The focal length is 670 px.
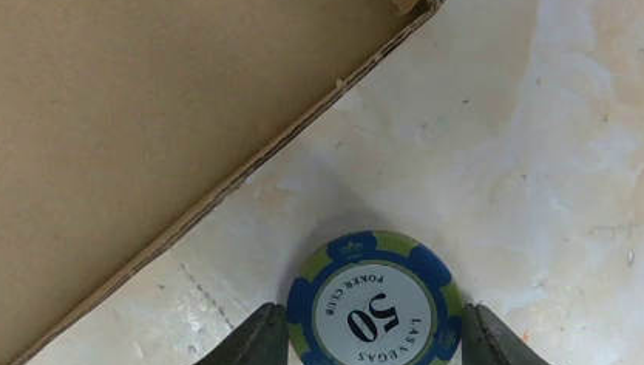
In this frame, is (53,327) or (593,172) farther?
(53,327)

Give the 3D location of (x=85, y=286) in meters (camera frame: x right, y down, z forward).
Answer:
(-0.054, 0.024, 0.157)

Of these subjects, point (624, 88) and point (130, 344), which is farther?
point (130, 344)

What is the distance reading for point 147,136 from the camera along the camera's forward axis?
14.8 centimetres

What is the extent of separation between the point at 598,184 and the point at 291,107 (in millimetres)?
67

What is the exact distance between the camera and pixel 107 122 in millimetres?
149

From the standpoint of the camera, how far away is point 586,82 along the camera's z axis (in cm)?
13.5

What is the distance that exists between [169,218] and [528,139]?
8.0cm

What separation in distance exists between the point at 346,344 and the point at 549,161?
0.06 metres

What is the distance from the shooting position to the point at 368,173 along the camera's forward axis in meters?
0.14

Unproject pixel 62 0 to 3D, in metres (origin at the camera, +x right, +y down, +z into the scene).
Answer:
(-0.053, -0.037, 0.145)

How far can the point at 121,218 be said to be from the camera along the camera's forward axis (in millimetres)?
153

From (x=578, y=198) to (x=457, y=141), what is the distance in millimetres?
29

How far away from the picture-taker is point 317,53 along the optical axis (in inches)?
5.51

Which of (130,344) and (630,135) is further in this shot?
(130,344)

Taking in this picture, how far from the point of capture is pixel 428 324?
14.5 cm

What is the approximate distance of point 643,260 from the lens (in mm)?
140

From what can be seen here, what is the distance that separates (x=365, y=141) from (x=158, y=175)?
4.6 cm

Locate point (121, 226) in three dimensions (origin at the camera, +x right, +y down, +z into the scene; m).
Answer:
(-0.045, 0.010, 0.153)

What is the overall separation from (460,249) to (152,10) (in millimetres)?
82

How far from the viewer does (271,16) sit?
0.14m
